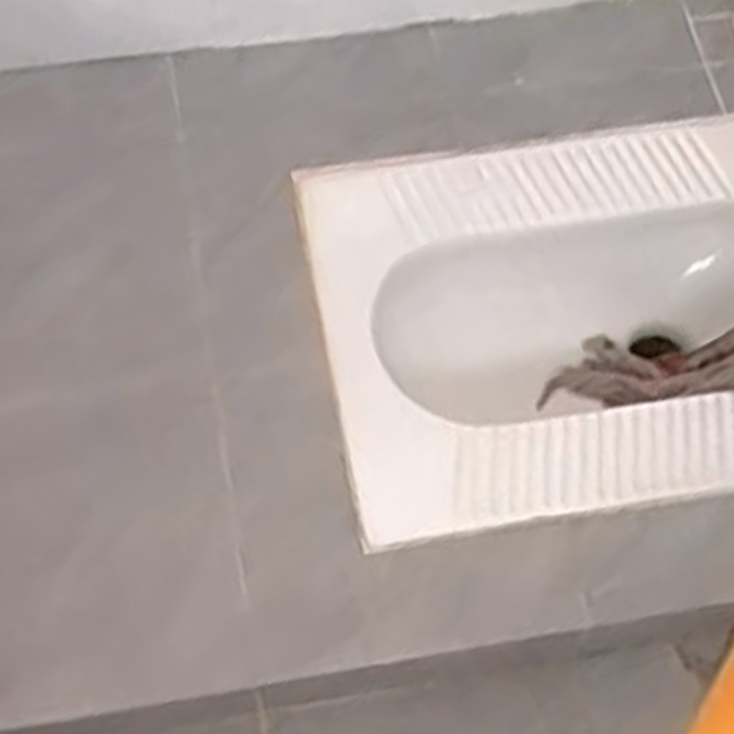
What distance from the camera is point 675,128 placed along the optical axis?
1395 mm

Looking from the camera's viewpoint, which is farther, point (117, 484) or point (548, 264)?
point (548, 264)

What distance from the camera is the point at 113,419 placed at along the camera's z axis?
1.215 meters

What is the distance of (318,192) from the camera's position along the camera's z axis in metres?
1.315

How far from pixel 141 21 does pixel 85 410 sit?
454 millimetres

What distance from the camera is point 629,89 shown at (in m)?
1.421

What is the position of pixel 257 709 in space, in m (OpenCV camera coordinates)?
(-0.107, 0.333, 1.207)

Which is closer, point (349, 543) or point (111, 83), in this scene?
point (349, 543)

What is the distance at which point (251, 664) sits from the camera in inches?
43.73

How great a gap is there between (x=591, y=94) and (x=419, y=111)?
202mm

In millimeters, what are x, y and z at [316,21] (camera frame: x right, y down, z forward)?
(-58, -399, 1404)

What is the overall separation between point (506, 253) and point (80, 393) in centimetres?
48.9

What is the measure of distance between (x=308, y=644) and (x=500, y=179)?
1.826 ft

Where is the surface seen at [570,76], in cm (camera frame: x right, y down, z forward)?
(23.6, -33.7, 141.3)

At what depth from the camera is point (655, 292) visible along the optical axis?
1399 mm

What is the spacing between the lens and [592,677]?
121.8 centimetres

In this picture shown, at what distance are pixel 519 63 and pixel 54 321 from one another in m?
0.602

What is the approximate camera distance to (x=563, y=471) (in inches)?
47.46

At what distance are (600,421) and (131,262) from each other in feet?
1.676

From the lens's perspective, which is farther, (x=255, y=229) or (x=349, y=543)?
(x=255, y=229)

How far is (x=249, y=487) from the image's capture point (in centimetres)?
116.9
